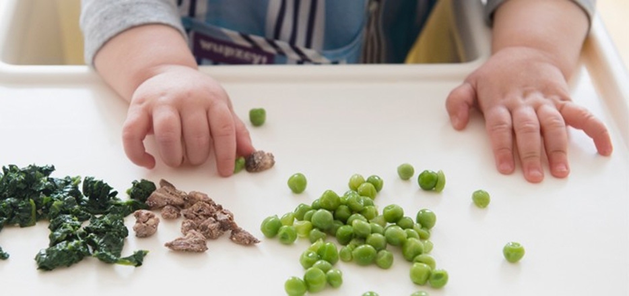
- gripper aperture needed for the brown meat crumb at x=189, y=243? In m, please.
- 0.009 m.
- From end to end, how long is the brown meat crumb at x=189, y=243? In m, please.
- 0.019 m.
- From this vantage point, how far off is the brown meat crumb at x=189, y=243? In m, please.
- 0.552 m.
